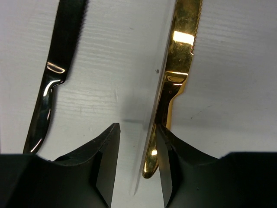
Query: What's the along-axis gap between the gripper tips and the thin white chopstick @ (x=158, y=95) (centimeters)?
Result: 1.9cm.
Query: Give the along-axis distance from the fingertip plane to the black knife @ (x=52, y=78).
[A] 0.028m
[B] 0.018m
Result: A
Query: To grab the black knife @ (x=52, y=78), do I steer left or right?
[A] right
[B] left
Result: B
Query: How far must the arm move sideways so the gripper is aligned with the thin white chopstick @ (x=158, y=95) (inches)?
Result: 0.7in to the right.
